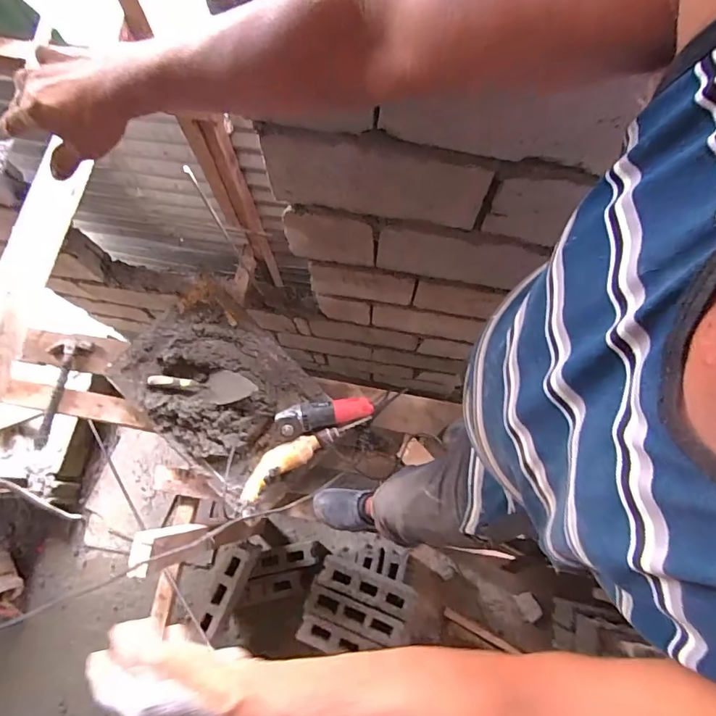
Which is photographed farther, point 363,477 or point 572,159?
point 363,477

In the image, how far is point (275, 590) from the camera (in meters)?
1.83

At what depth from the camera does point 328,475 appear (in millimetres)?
1298

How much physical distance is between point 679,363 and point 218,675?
41.3cm

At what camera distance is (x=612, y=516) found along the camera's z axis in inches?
10.52

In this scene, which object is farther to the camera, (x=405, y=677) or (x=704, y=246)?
(x=405, y=677)

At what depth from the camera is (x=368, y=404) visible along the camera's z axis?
4.254ft

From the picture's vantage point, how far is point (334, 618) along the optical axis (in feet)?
5.71

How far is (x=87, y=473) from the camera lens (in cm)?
225.6

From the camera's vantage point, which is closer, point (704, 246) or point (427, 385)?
point (704, 246)

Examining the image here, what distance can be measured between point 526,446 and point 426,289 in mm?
839

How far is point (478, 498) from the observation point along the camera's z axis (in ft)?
2.04

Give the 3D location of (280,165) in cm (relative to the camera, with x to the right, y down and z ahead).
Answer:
(-13.9, -34.7, 81.0)

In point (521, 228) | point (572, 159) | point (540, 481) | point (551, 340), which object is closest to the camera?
point (551, 340)

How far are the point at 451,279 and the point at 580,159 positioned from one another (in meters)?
0.46

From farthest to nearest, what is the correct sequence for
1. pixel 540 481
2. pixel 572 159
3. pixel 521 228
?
pixel 521 228, pixel 572 159, pixel 540 481

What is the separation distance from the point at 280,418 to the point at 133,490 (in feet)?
4.59

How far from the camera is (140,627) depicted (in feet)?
1.43

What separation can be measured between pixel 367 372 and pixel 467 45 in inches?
74.33

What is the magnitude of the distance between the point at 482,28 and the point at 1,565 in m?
2.68

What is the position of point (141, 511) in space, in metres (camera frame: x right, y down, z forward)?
(-1.040, 0.741, 2.159)

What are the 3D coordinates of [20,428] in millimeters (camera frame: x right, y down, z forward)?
(-1572, 329, 2091)

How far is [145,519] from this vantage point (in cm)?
210.4
